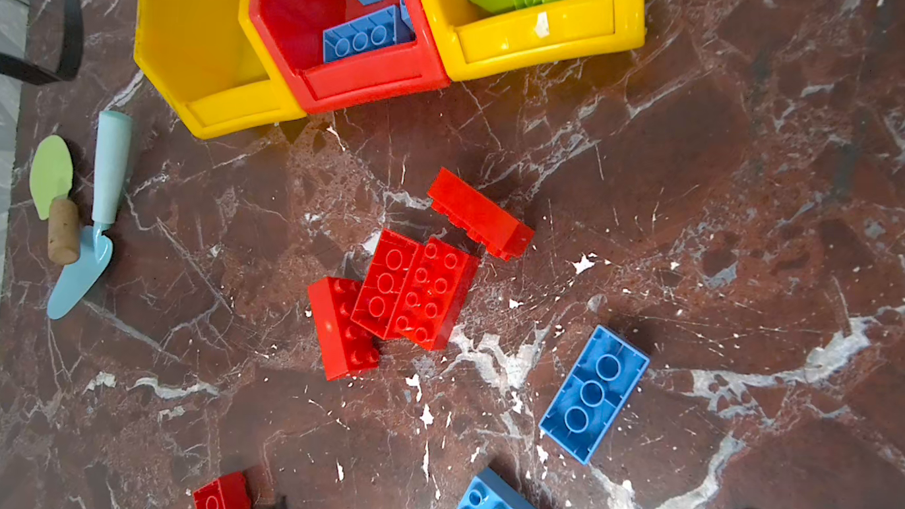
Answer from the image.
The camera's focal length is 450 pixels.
If the robot finishes with the blue brick at (598, 387) and moves on to the toy trowel at (79, 274), is its sideways motion in the image to the left or right?
Left.

Hooking the toy trowel at (79, 274) and towing it leftward across the picture would take it which way, toward the centre or away from the centre?
Away from the centre.

If a depth map placed the toy trowel at (79, 274) at the distance where the blue brick at (598, 387) really is, would the mapped distance for the toy trowel at (79, 274) be too low or too high?
Too low.

If the camera fired its flash, would the toy trowel at (79, 274) catch less of that light than the blue brick at (598, 387)?
Yes.

If the image is revealed gradually from the bottom up, which of the toy trowel at (79, 274) or the blue brick at (598, 387) appears last?
The toy trowel.

